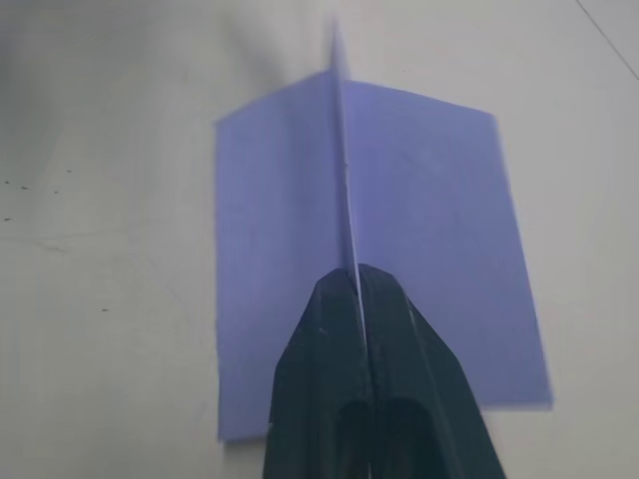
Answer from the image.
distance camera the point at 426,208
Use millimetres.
About 117mm.

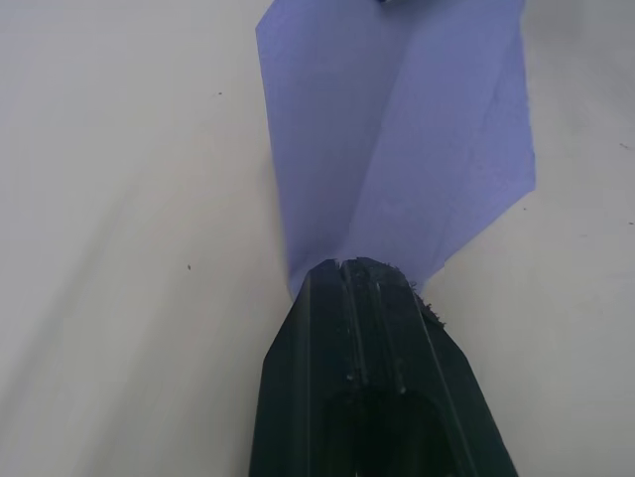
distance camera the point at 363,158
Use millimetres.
About 113mm.

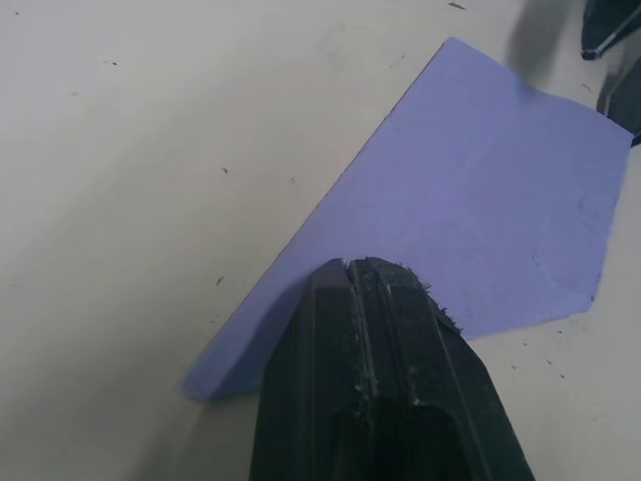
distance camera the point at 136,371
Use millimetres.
About 86mm.

